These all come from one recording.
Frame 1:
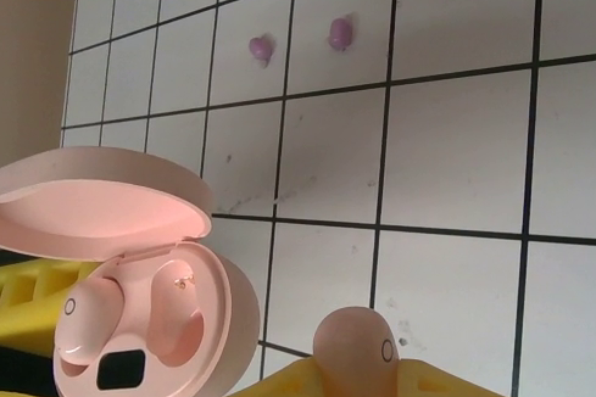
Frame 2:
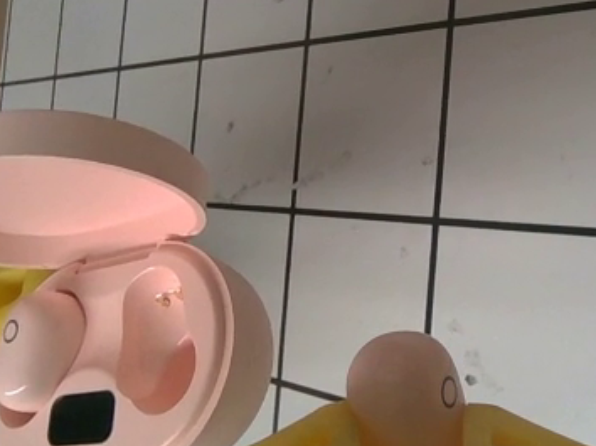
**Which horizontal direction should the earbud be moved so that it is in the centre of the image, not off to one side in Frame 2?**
right

